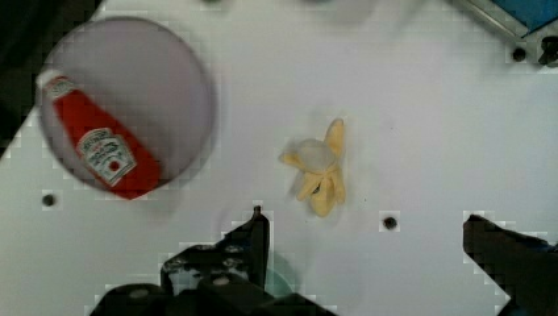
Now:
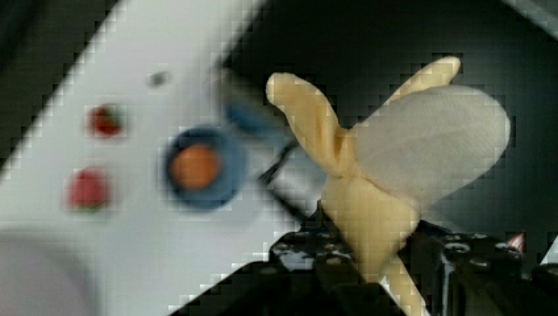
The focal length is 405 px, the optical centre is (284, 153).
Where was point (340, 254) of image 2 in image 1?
on the gripper
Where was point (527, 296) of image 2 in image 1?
on the gripper
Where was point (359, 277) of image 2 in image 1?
on the gripper
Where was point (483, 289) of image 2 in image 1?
on the gripper
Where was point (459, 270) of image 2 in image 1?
on the gripper
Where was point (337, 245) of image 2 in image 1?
on the gripper
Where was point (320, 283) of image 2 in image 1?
on the gripper
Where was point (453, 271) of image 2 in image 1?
on the gripper
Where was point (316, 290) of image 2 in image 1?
on the gripper
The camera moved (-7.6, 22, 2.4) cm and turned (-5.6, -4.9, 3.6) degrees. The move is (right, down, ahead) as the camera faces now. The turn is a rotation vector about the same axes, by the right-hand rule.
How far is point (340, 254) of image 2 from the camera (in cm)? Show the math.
Match in image 1: it moves with the camera, so can't triangulate
Estimated depth ~ 11.7 cm
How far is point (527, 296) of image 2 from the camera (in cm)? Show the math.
Match in image 1: it moves with the camera, so can't triangulate
Estimated depth ~ 8.8 cm
